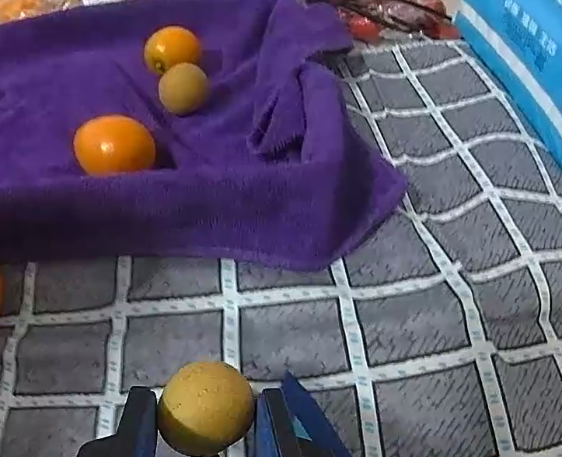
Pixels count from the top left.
Prompt: Given the spot at (470, 244) and the spot at (389, 428), return the one farther from the camera.
Response: The spot at (470, 244) is the more distant one.

Prompt: Let me check the distance from the spot at (179, 426) to the spot at (389, 428).
Response: About 7.1 cm, straight-line.

Prompt: How far is the spot at (179, 426) from where the picture was taken?
Response: The camera is 10.1 cm from the spot at (179, 426).

Prompt: Range to the spot at (496, 202)?
Response: 20.1 cm, roughly.

Prompt: Would you say the spot at (459, 135) lies more than 17 cm from where the camera is? True or false?
Response: true

